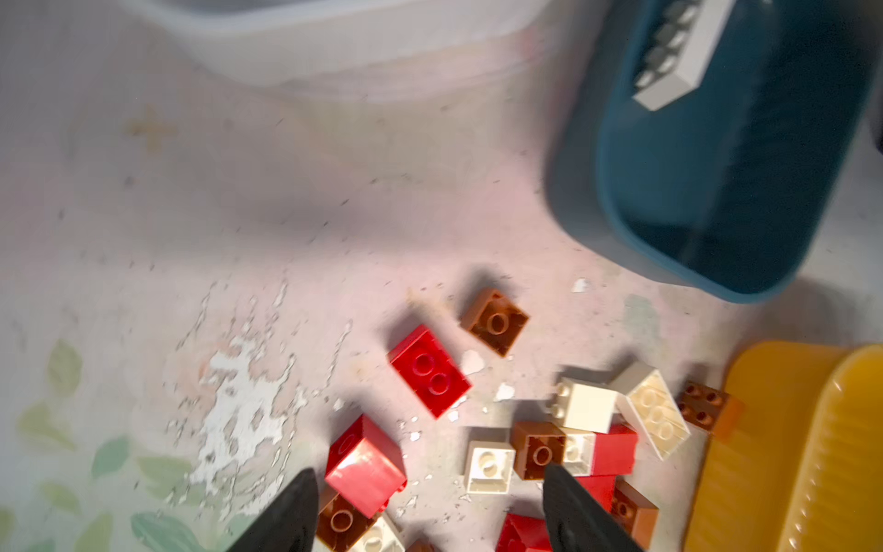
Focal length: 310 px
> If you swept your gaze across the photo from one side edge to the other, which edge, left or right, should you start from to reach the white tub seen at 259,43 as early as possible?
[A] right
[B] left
[B] left
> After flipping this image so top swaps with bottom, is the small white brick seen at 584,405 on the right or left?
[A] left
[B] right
[B] right
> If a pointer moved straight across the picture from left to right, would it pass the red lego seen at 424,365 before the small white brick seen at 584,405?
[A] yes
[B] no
[A] yes
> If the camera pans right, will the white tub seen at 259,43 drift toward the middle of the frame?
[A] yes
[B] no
[B] no
